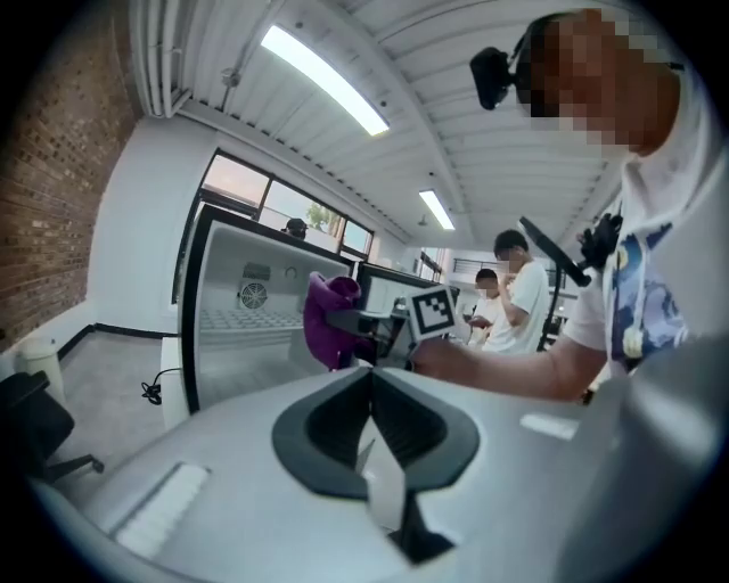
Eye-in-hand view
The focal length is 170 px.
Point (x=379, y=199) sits 2840 mm from the camera.
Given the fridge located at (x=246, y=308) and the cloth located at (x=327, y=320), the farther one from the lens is the fridge.
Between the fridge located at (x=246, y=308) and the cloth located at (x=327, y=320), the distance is 336 mm.
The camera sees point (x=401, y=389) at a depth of 79 mm.
